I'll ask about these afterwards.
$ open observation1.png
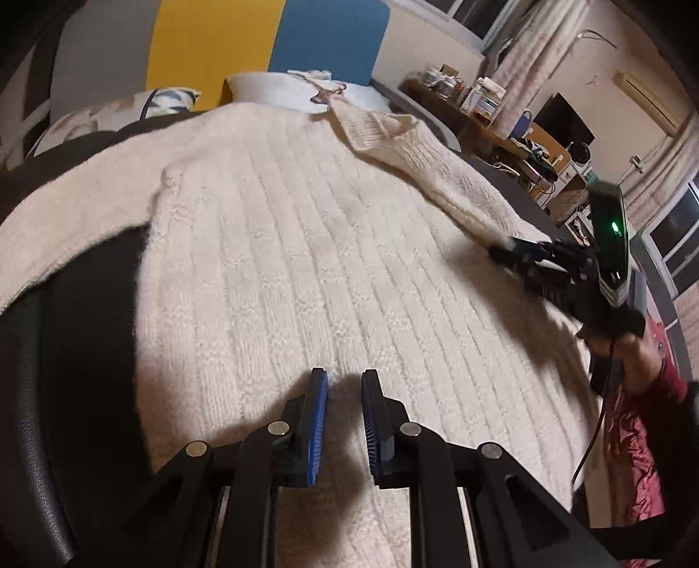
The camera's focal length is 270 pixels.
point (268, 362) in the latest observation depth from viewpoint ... 11 cm.
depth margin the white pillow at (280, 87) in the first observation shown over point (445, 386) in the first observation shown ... 37 cm.
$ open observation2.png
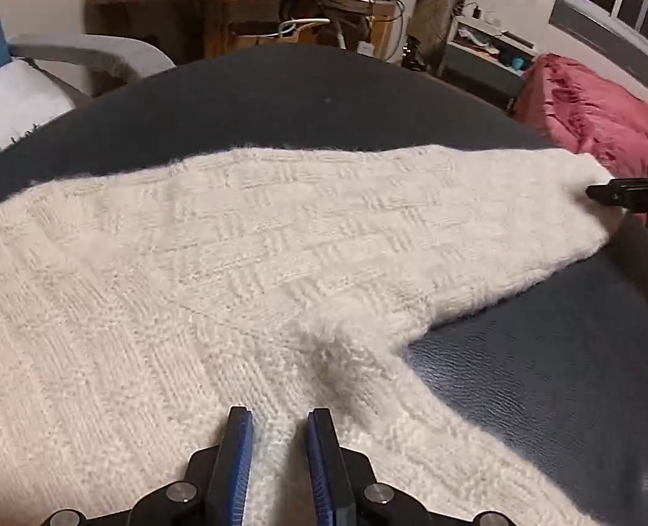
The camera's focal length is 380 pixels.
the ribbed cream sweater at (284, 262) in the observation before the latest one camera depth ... 14 cm.
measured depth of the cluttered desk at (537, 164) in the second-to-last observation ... 118 cm.
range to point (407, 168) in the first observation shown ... 21 cm.
